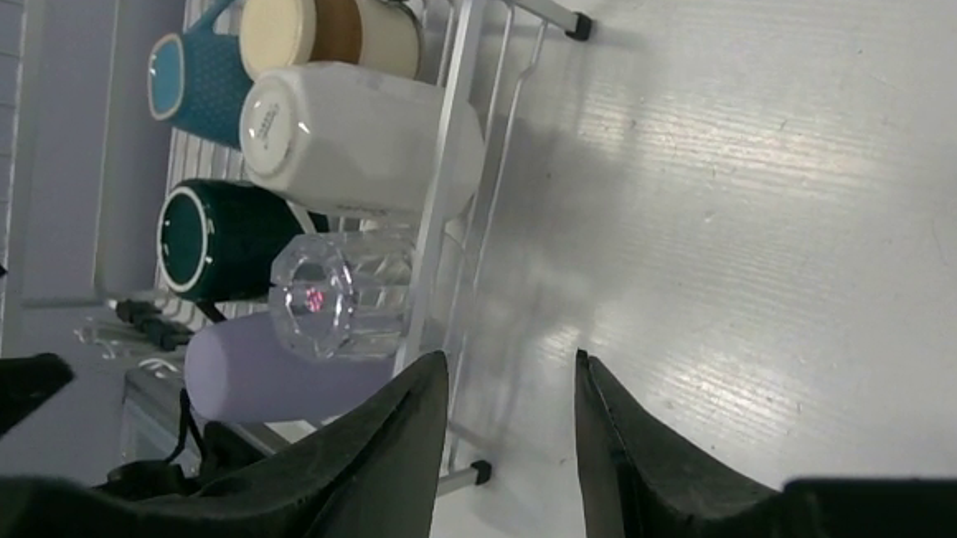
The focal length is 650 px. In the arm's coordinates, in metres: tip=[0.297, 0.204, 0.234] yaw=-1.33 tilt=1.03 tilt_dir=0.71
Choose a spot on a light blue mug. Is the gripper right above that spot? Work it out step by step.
Light blue mug: pixel (200, 84)
Where the gripper would land: (788, 324)
Error right in the image ≈ -0.295 m
Error up in the image ≈ 0.138 m
Image right, in the arm's axes = (cos(yaw), sin(yaw)) = (cos(-1.33), sin(-1.33)) = (0.238, -0.971)
Image up, in the arm's axes = (-sin(yaw), cos(yaw)) = (0.971, 0.238)
Move = error right × image right + error up × image up = -0.295 × (0.238, -0.971) + 0.138 × (0.971, 0.238) = (0.064, 0.319) m
Target = tip + move = (0.297, 0.204) + (0.064, 0.319) = (0.361, 0.523) m
Distance to move = √(0.064² + 0.319²) = 0.325 m
Lined up (within 0.02 m)? 0.325 ≥ 0.02, so no
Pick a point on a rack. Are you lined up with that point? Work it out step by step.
Rack: pixel (505, 45)
Where the gripper would land: (788, 324)
Error right in the image ≈ -0.153 m
Error up in the image ≈ 0.163 m
Image right, in the arm's axes = (cos(yaw), sin(yaw)) = (cos(-1.33), sin(-1.33)) = (0.238, -0.971)
Image up, in the arm's axes = (-sin(yaw), cos(yaw)) = (0.971, 0.238)
Move = error right × image right + error up × image up = -0.153 × (0.238, -0.971) + 0.163 × (0.971, 0.238) = (0.122, 0.187) m
Target = tip + move = (0.297, 0.204) + (0.122, 0.187) = (0.419, 0.391) m
Distance to move = √(0.122² + 0.187²) = 0.223 m
Lined up (within 0.02 m)? 0.223 ≥ 0.02, so no
